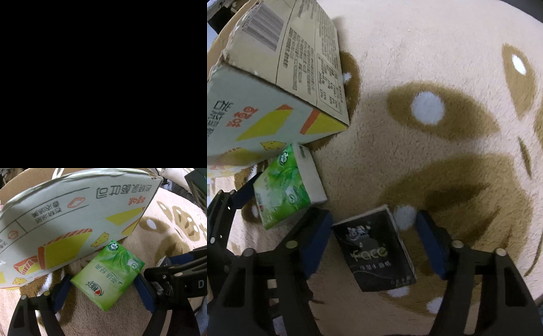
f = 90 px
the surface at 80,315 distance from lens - 9.7 centimetres
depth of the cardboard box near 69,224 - 5.7 centimetres
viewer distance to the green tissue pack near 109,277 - 9.2 centimetres
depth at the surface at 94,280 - 9.1 centimetres
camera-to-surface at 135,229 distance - 15.9 centimetres
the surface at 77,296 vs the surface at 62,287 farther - The surface at 77,296
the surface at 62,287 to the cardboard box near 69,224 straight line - 6.3 centimetres
